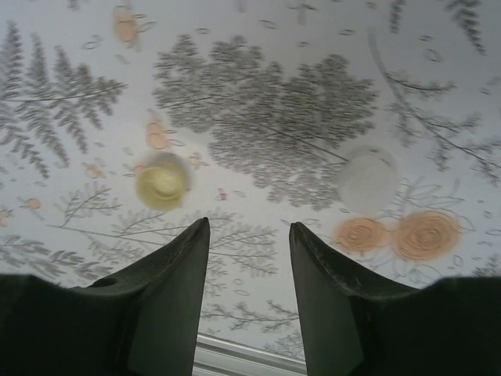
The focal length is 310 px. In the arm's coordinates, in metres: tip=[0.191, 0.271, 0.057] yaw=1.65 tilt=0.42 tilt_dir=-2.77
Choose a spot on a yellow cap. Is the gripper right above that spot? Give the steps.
Yellow cap: at (163, 182)
Where the gripper would land: (259, 183)
Gap right in the picture ~ -0.059 m
Gap up in the picture ~ 0.000 m
Picture right, in the arm's axes = (cos(yaw), sin(yaw)) = (cos(1.65), sin(1.65)) = (-0.079, 0.997)
Picture up, in the arm's axes = (-sin(yaw), cos(yaw)) = (-0.997, -0.079)
Move = gap right * picture right + gap up * picture up = -0.059 * (-0.079, 0.997) + 0.000 * (-0.997, -0.079) = (0.005, -0.059) m
Target = tip + move = (0.191, 0.271) + (0.005, -0.059) = (0.196, 0.212) m
Length of the move = sqrt(0.005**2 + (-0.059)**2) = 0.059 m
Lined up (within 0.02 m)? 0.059 >= 0.02, so no
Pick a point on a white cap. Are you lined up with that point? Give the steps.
White cap: at (368, 178)
Where the gripper would land: (259, 183)
Gap right in the picture ~ 0.065 m
Gap up in the picture ~ 0.007 m
Picture right, in the arm's axes = (cos(yaw), sin(yaw)) = (cos(1.65), sin(1.65)) = (-0.079, 0.997)
Picture up, in the arm's axes = (-sin(yaw), cos(yaw)) = (-0.997, -0.079)
Move = gap right * picture right + gap up * picture up = 0.065 * (-0.079, 0.997) + 0.007 * (-0.997, -0.079) = (-0.012, 0.064) m
Target = tip + move = (0.191, 0.271) + (-0.012, 0.064) = (0.179, 0.335) m
Length of the move = sqrt((-0.012)**2 + 0.064**2) = 0.065 m
Lined up (within 0.02 m)? 0.065 >= 0.02, so no
